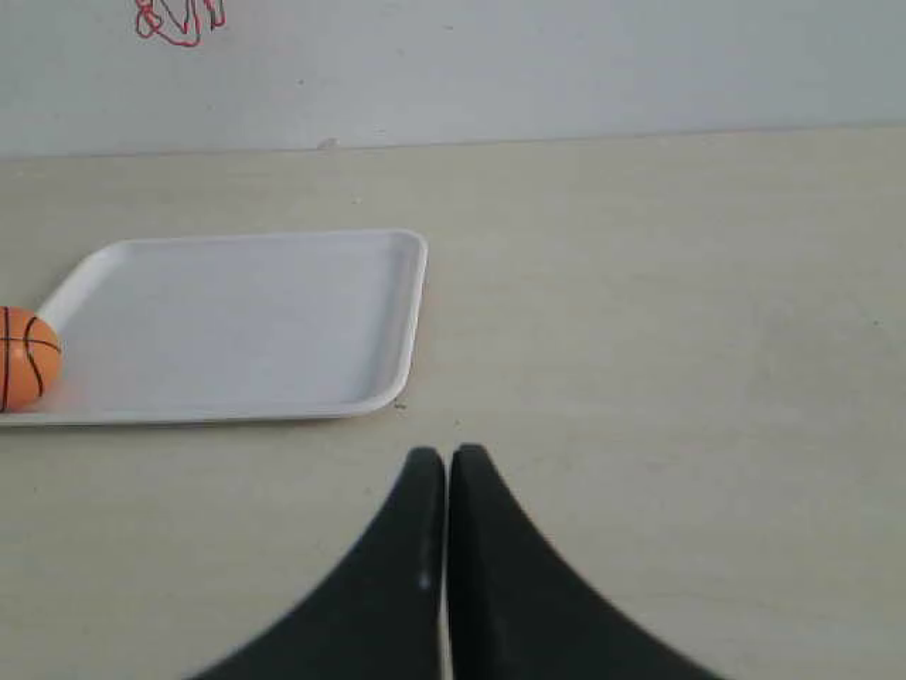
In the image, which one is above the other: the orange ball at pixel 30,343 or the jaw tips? The orange ball at pixel 30,343 appears above the jaw tips in the image.
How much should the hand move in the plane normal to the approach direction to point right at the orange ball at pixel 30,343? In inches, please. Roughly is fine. It's 9 in left and 3 in down.
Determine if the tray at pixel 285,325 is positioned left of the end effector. Yes
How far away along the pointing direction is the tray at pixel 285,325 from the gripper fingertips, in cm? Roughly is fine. About 32 cm, forward only.
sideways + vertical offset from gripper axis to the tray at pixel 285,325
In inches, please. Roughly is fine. Move 4 in left and 4 in down.
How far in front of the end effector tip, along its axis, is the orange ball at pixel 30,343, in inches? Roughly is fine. I'd say 10 in.
